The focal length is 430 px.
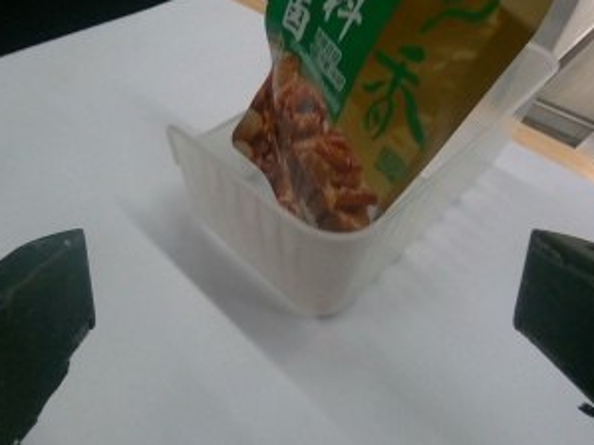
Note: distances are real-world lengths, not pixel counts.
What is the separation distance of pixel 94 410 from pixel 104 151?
209 mm

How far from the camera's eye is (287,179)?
280mm

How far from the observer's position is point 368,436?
0.724 feet

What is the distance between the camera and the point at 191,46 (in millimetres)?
463

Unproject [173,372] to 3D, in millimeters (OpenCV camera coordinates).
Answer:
(-68, 83, 234)

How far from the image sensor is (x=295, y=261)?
0.217m

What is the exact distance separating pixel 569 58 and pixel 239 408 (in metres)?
2.024

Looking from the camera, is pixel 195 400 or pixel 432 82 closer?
pixel 432 82

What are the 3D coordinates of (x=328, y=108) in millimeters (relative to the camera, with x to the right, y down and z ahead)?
(16, -58, 218)

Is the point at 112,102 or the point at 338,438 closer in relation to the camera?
the point at 338,438

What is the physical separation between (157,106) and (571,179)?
35.4cm

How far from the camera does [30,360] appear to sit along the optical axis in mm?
64

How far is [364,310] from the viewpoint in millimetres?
266

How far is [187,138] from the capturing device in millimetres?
222

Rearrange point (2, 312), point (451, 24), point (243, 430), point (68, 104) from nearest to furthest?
point (2, 312) → point (451, 24) → point (243, 430) → point (68, 104)

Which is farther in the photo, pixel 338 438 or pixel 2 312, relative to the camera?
pixel 338 438

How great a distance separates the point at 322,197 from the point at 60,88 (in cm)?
31.5

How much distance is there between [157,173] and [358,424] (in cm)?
22.8

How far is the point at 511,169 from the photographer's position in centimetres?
35.8

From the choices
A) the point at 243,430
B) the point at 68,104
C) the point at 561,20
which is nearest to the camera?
the point at 243,430

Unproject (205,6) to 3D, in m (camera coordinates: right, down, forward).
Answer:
(-0.114, -0.269, 0.527)

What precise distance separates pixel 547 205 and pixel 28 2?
1138mm

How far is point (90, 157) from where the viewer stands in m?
0.341
